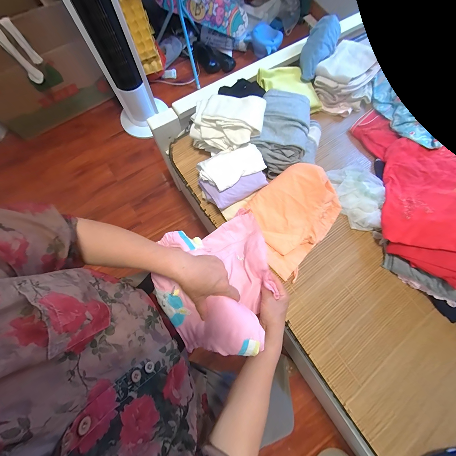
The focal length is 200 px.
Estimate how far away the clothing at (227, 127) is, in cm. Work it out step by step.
Edge pixels: (191, 124), (263, 124)
True span ≈ 22.2 cm
Span in pixels = 263 - 191 = 72 px
Depth = focal length * true span / span in pixels = 200 * 22.2 / 72 = 61.7 cm
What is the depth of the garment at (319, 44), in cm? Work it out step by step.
Edge pixels: (335, 14), (304, 80)
True span ≈ 26.0 cm
Span in pixels = sqrt((335 - 304)^2 + (80 - 14)^2) = 73 px
Depth = focal length * true span / span in pixels = 200 * 26.0 / 73 = 71.2 cm
